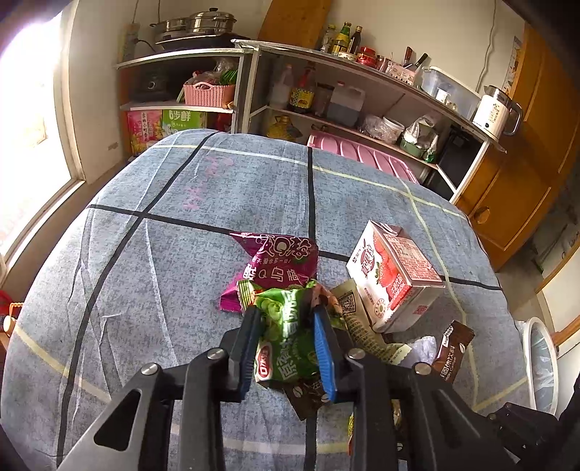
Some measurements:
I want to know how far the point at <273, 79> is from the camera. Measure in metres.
0.851

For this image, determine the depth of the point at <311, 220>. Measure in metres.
0.223

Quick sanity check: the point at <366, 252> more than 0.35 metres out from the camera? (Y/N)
N

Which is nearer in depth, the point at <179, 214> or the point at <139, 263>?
point at <139, 263>

